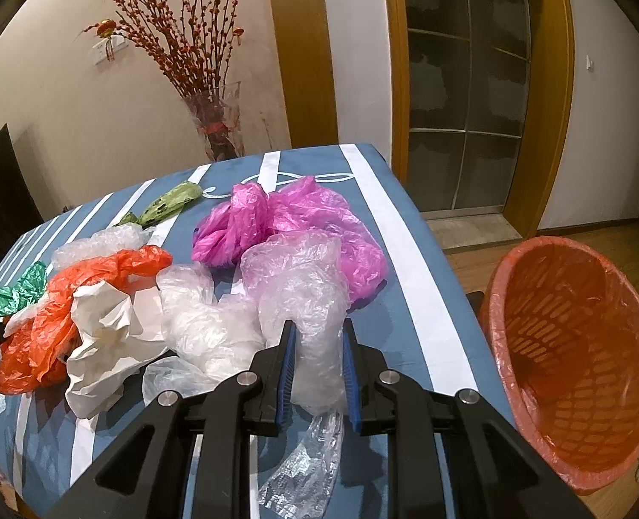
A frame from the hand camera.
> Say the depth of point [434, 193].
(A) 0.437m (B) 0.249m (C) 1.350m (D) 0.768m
C
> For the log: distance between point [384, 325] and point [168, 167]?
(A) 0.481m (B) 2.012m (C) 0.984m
C
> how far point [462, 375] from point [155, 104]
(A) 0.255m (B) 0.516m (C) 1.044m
C
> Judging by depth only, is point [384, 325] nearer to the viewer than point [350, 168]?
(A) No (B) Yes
B
